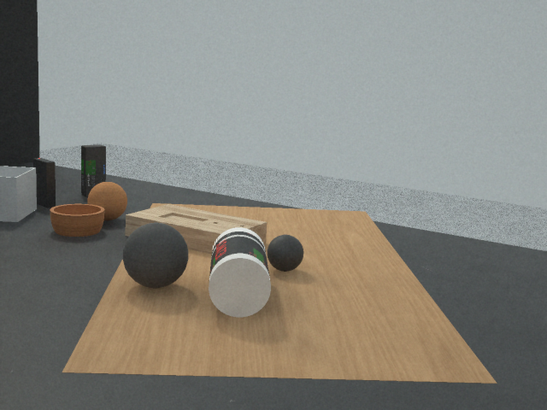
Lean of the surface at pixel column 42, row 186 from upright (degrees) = 0
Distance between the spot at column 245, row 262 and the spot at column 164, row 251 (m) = 0.091
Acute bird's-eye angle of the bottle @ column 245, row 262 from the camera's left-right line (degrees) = 87
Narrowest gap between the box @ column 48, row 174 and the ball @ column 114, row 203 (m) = 0.082
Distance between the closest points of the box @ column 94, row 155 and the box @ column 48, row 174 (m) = 0.070
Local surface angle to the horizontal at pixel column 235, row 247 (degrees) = 10
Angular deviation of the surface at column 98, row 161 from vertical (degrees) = 0
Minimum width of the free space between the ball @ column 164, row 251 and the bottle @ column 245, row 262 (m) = 0.023
